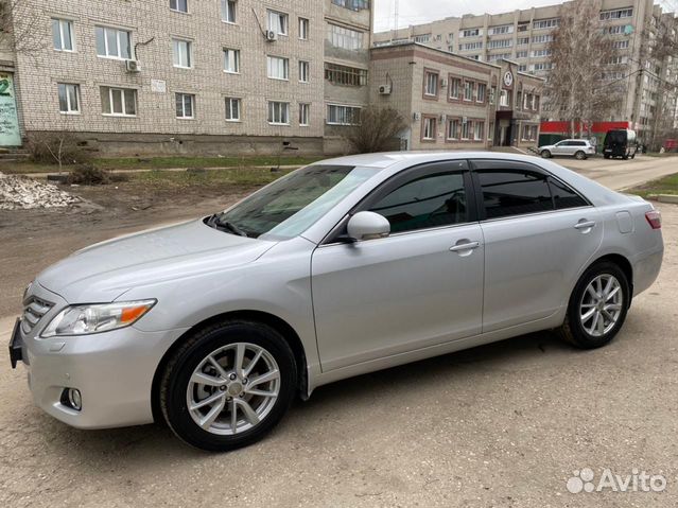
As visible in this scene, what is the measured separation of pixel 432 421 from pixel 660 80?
293 ft

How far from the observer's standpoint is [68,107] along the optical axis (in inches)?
952

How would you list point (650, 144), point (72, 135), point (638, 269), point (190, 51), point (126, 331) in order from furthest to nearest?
point (650, 144) > point (190, 51) > point (72, 135) > point (638, 269) > point (126, 331)

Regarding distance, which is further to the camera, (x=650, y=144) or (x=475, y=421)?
(x=650, y=144)

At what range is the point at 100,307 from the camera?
8.48 ft

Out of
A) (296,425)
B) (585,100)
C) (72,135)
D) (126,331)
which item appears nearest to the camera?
(126,331)

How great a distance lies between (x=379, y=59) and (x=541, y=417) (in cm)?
4095

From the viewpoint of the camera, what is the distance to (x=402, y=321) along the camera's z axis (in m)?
3.30

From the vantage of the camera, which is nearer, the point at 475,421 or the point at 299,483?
the point at 299,483

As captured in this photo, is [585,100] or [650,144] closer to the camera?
[585,100]

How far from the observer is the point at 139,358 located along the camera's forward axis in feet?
8.47

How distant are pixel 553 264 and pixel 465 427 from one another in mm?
1454

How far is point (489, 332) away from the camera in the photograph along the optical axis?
3708 millimetres

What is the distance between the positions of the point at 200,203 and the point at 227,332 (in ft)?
39.0

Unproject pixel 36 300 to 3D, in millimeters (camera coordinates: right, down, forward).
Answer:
(-1613, 249, 2875)

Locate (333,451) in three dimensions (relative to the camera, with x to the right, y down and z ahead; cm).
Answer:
(-3, 106, 290)

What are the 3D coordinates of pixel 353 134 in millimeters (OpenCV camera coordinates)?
(956, -7696, 34562)

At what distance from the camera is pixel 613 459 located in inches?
110

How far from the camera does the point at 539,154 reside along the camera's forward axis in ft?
156

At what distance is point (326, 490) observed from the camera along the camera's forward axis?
255 centimetres

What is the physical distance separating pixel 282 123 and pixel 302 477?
3285 cm

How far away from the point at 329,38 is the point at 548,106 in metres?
43.1

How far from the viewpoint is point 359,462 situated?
9.11 ft
